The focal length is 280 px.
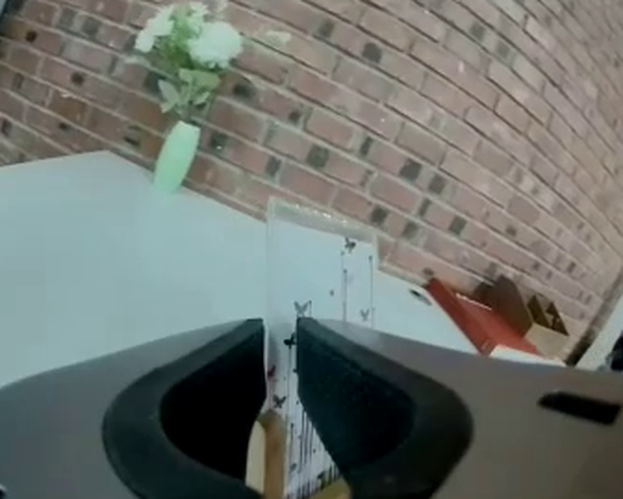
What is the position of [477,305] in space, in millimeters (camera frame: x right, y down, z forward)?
(382, 139, 622)

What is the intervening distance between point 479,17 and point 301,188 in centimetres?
55.6

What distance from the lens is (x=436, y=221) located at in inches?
24.33

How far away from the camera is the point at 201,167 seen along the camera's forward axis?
1.647ft

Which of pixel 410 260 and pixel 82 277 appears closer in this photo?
pixel 82 277

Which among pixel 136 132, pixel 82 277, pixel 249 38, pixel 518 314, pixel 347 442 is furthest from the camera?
pixel 518 314

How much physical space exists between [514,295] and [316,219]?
0.687m

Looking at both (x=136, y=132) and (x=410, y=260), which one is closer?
(x=136, y=132)

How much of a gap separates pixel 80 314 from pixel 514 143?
0.823m

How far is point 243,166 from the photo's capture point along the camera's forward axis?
0.513 metres

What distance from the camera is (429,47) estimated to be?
0.460m

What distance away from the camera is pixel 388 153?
0.540 metres

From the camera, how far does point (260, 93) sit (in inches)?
18.15

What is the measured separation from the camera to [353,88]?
1.571ft

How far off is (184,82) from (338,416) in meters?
0.467

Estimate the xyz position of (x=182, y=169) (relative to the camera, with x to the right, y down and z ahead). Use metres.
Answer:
(-0.222, -0.132, 0.435)

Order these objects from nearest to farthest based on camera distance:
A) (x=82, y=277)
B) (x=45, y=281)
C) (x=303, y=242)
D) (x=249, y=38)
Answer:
1. (x=303, y=242)
2. (x=45, y=281)
3. (x=82, y=277)
4. (x=249, y=38)

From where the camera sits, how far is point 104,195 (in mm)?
319

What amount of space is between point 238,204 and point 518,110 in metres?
0.682

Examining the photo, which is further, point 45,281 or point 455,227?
point 455,227

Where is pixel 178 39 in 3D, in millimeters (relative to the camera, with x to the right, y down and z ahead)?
(-195, -307, 312)

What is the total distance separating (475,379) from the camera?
2.63 inches

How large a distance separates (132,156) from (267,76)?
1.040 ft
